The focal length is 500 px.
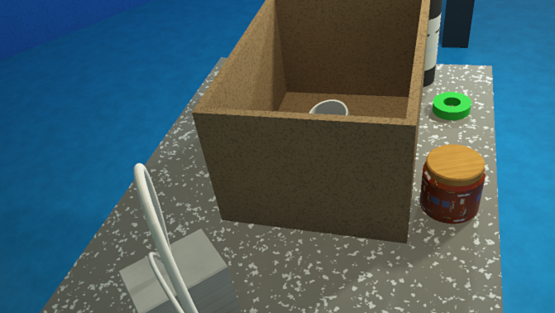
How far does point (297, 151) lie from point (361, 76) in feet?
1.329

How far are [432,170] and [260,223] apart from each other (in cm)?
28.2

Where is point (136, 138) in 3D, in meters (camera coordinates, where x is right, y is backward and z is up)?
(-0.609, -2.122, 0.077)

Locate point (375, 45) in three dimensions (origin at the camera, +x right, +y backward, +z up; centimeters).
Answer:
(19.1, -97.5, 21.6)

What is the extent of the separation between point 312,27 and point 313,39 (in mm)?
25

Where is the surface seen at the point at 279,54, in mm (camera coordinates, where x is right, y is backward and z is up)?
(5, -1030, 211)

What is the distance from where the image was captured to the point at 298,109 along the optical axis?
3.426 ft

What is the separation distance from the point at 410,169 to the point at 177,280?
414 mm

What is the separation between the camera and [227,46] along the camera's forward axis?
2676mm

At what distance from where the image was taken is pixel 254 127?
677 mm

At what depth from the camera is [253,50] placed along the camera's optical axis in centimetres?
87.4

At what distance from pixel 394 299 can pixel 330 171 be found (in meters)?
0.194

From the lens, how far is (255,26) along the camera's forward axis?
2.876 ft

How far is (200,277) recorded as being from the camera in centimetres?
61.7

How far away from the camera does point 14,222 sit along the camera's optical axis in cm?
180.6

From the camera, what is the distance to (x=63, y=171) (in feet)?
6.578

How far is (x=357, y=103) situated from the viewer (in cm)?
103.6
